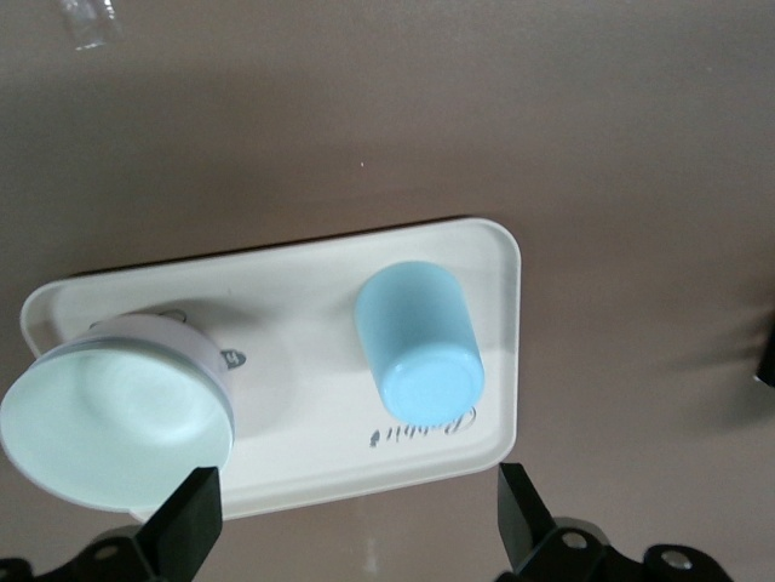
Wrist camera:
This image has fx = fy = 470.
What's the light blue cup's width, in millimeters?
=> 60mm or so.
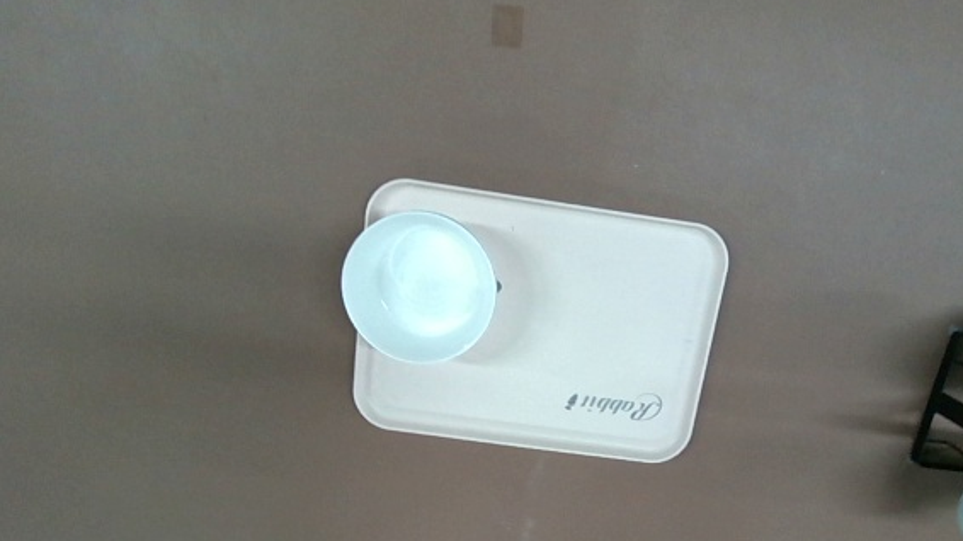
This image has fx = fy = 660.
What's the white bowl-like cup near 417,278's width, in millimeters?
=> 118mm or so.
